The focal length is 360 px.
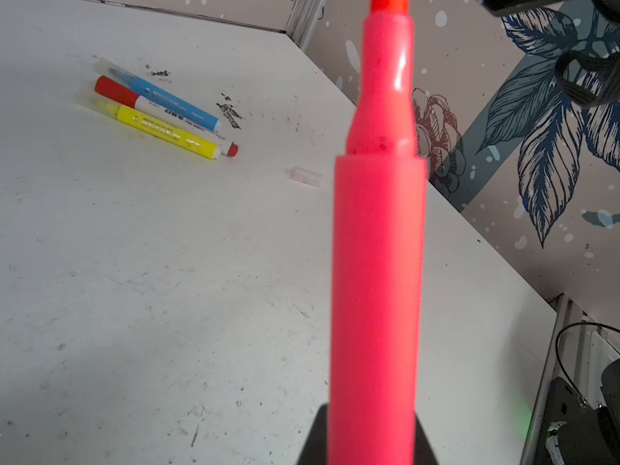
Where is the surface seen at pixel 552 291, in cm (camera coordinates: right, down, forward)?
(42.6, 9.7, 57.5)

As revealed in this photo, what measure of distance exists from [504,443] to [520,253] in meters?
0.362

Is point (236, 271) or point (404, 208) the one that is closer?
point (404, 208)

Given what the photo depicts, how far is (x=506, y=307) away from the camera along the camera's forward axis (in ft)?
1.543

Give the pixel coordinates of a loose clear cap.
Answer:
[305, 176]

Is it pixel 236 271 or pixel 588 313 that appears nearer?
pixel 236 271

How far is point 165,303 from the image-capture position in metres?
0.288

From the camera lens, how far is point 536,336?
45.8cm

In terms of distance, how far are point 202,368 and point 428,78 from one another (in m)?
0.576

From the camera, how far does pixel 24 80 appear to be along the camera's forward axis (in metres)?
0.368

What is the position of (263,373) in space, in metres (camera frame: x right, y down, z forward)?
(-0.032, 0.099, 0.284)

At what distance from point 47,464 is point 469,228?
544mm

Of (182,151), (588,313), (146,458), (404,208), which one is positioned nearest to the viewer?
(404,208)

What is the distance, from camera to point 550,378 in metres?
0.416

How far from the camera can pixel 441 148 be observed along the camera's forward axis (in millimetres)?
643

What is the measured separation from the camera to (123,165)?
1.158ft

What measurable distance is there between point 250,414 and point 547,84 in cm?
56.9

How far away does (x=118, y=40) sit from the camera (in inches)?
18.52
